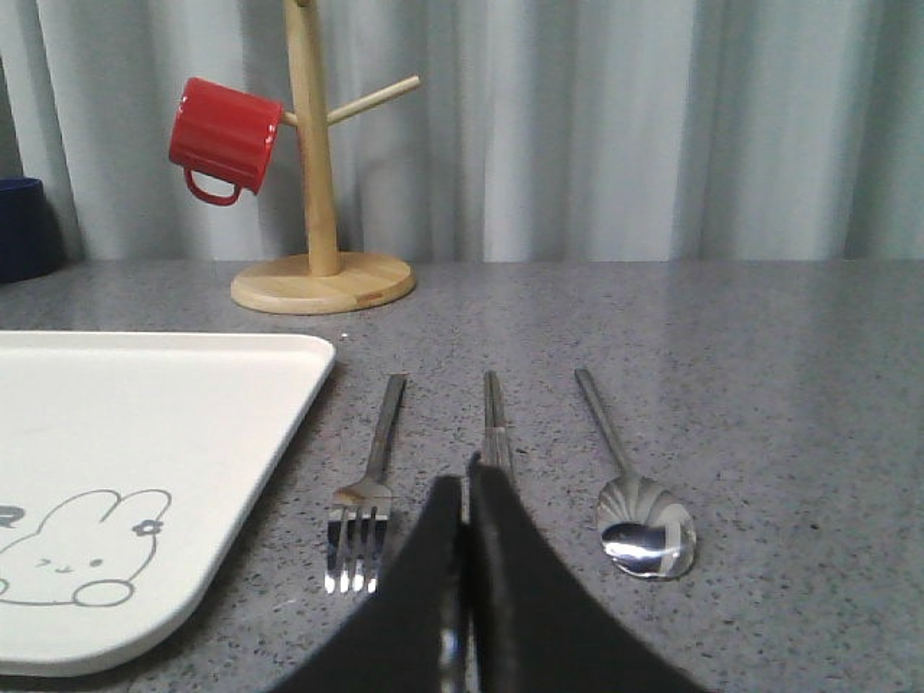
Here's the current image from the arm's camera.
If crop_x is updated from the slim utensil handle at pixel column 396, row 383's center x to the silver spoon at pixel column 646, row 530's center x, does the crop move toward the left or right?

Right.

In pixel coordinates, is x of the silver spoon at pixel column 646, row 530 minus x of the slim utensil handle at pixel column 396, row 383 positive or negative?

Positive.

